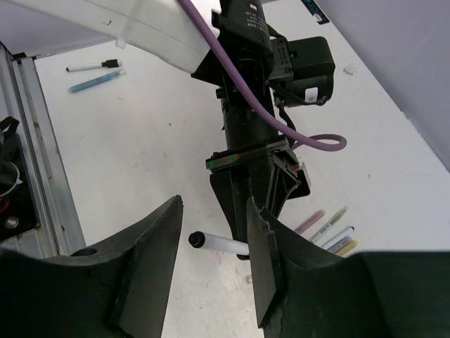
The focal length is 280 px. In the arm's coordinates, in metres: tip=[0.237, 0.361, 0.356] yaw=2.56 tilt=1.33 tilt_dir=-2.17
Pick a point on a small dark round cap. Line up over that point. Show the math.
Small dark round cap: at (197, 239)
Where the gripper would land: (200, 270)
Error right in the picture ≈ -0.007 m
Error up in the picture ≈ -0.014 m, after correcting for the viewing angle (in raw pixels, the point is above the landing spot)
Picture right, in the arm's axes = (cos(yaw), sin(yaw)) = (cos(2.56), sin(2.56)) = (-0.836, 0.549)
Picture up, in the arm's axes = (-sin(yaw), cos(yaw)) = (-0.549, -0.836)
Move = error right × picture right + error up × picture up = -0.007 × (-0.836, 0.549) + (-0.014) × (-0.549, -0.836) = (0.014, 0.008) m
Target = tip + move = (0.237, 0.361) + (0.014, 0.008) = (0.251, 0.369) m
Length of the move = √(0.014² + 0.008²) = 0.016 m
Lined up before moving (within 0.02 m)? 0.016 < 0.02, so yes
